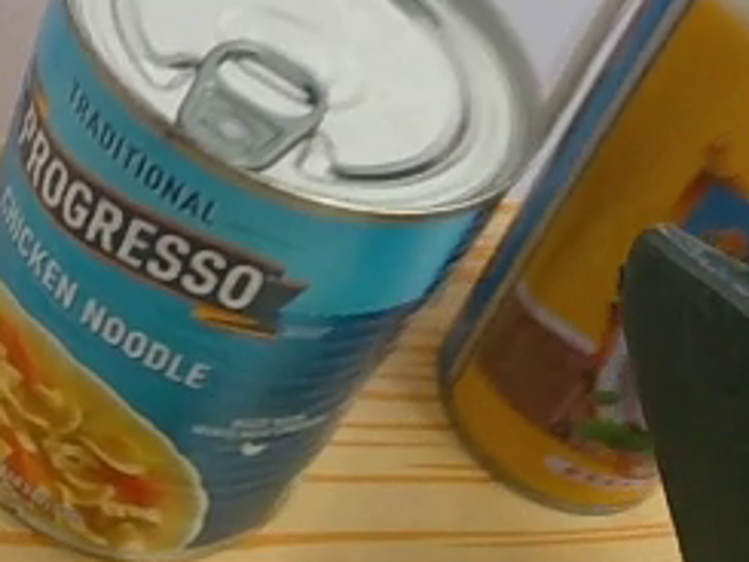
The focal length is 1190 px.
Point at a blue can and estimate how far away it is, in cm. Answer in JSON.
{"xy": [270, 126], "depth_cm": 17.7}
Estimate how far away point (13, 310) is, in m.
0.207
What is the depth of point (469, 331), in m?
0.283
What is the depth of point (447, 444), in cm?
28.6
